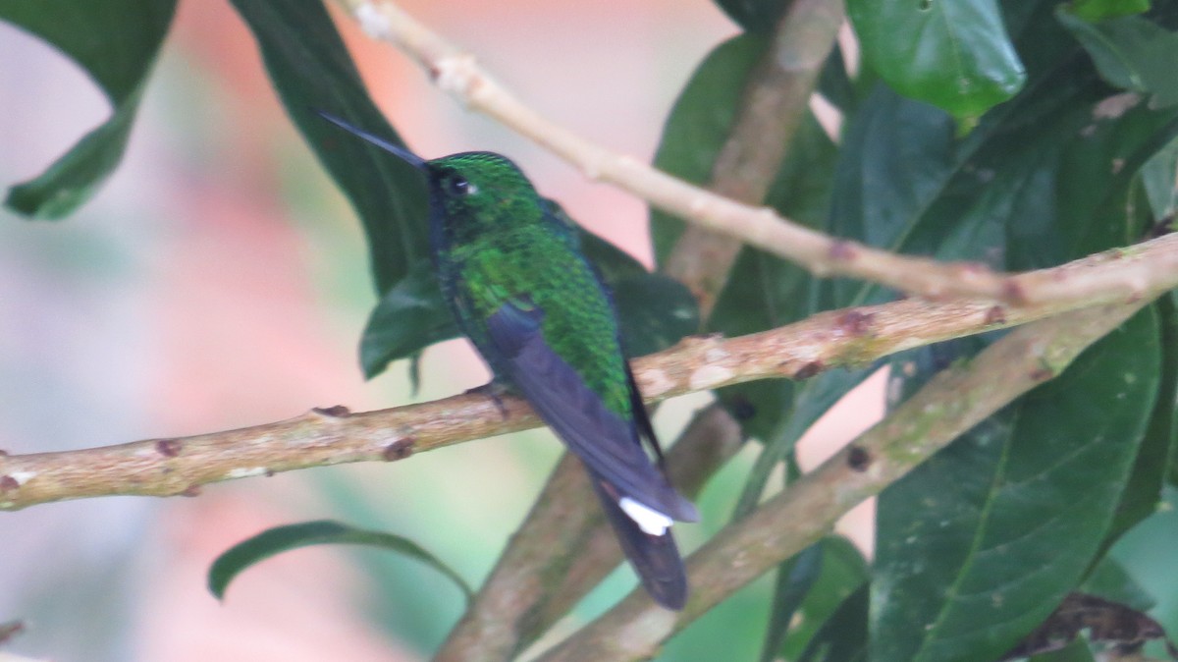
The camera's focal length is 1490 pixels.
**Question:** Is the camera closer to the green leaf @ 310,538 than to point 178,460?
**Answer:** no

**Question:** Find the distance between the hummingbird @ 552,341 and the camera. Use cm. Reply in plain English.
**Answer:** The distance between the lens and the hummingbird @ 552,341 is 24.6cm.

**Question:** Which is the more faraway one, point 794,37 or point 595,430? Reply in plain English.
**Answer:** When point 794,37 and point 595,430 are compared by camera distance, the farther is point 794,37.

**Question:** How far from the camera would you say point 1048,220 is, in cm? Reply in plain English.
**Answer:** From the lens, point 1048,220 is about 26.1cm away.

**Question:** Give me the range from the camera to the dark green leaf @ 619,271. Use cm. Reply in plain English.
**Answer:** The z-distance from the camera to the dark green leaf @ 619,271 is 28.0cm.

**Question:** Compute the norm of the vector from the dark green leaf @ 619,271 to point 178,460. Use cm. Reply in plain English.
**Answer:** A straight line from the dark green leaf @ 619,271 to point 178,460 would be 10.6cm long.

